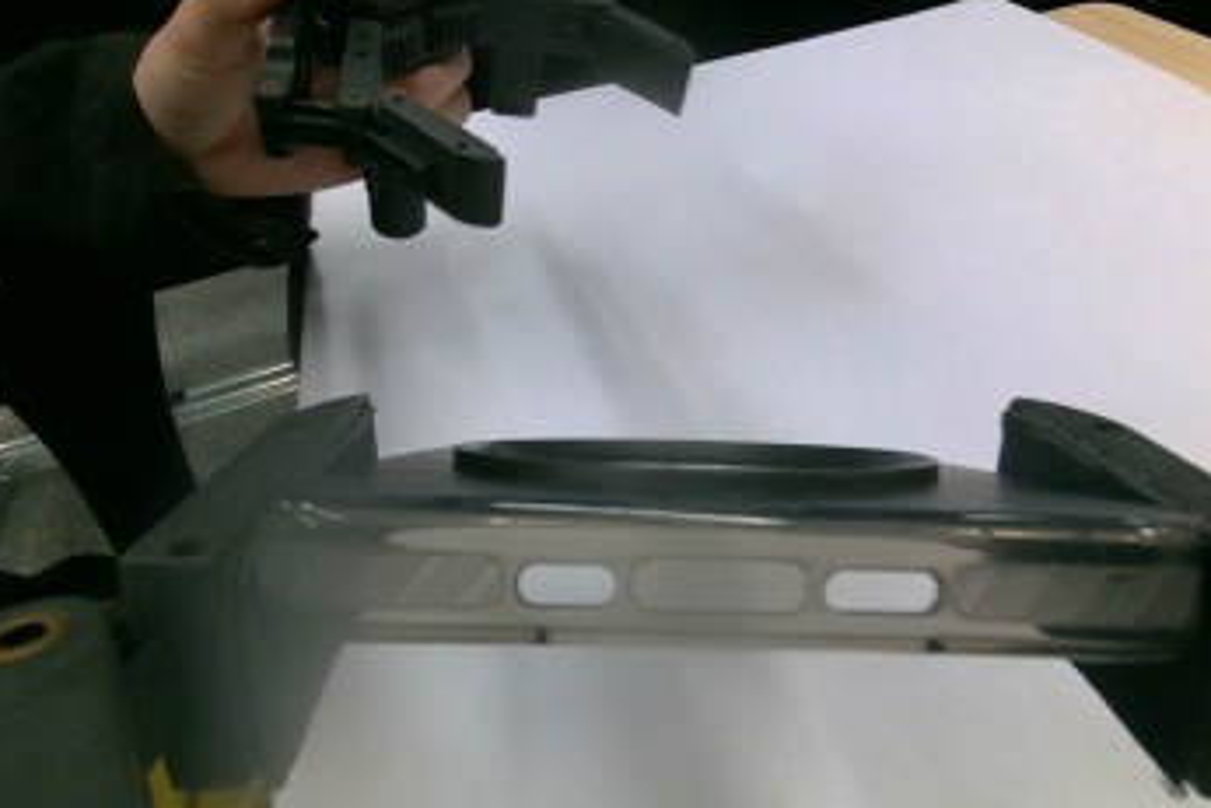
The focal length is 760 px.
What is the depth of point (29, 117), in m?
0.287
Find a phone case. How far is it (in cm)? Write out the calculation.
Location: (715, 585)
Edges: (254, 533), (1195, 556)
Size in the image = √((1195 - 254)² + (556 - 533)²) = 941 px
True size ≈ 8.4 cm
Depth = focal length × true size / size in the image = 760 × 8.4 / 941 = 6.8 cm
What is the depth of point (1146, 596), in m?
0.067
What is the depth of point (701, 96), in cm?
49.5
